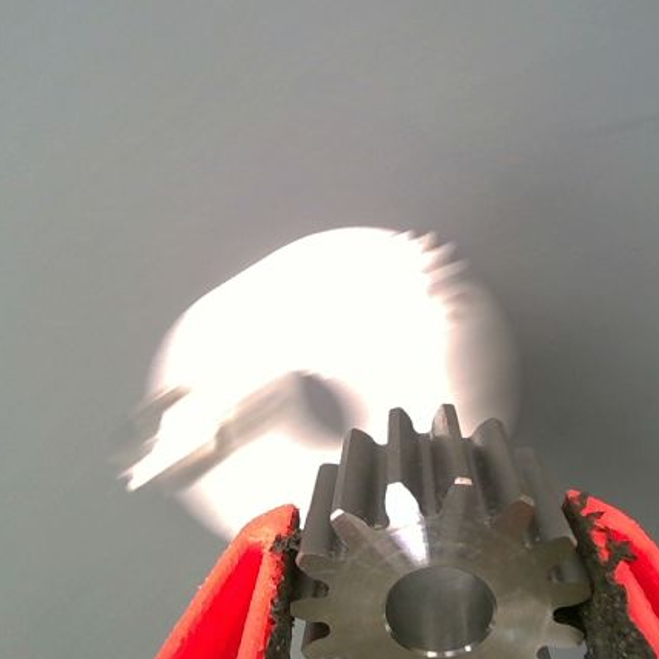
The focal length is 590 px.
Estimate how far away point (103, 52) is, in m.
0.221
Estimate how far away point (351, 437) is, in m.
0.093
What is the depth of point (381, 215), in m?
0.230
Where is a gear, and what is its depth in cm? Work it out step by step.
Location: (438, 593)
Edges: (300, 598), (567, 526)
Size in pixels = √((567 − 300)² + (598 − 526)²) = 277 px
Actual size ≈ 3.7 cm
Distance from the camera = focal length × actual size ÷ size in pixels = 590 × 3.7 ÷ 277 = 7.9 cm
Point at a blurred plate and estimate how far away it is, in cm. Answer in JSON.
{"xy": [335, 377], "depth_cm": 23.7}
